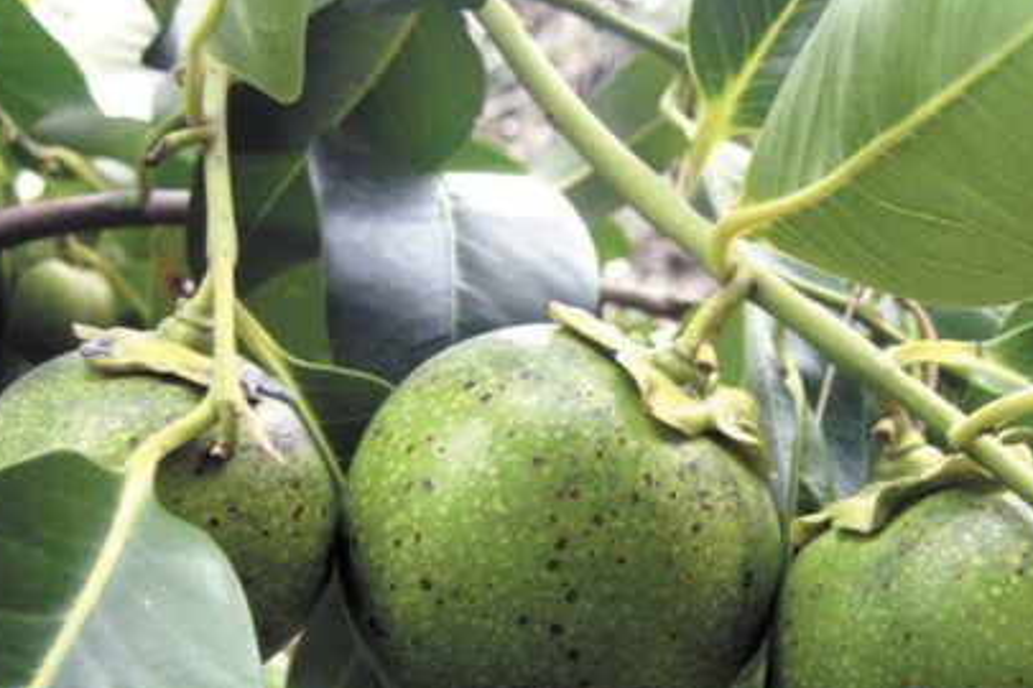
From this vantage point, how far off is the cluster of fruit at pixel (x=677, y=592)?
Roughly 45.4 cm.
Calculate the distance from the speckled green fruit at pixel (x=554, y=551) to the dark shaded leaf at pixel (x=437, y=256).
Roughly 11.2 cm.
